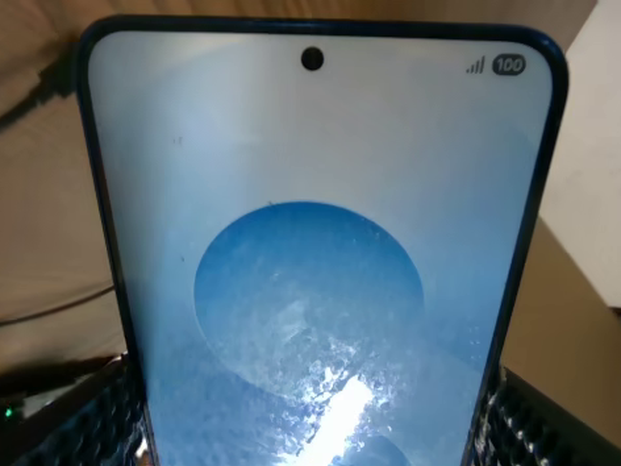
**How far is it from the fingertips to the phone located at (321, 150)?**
2.2 in

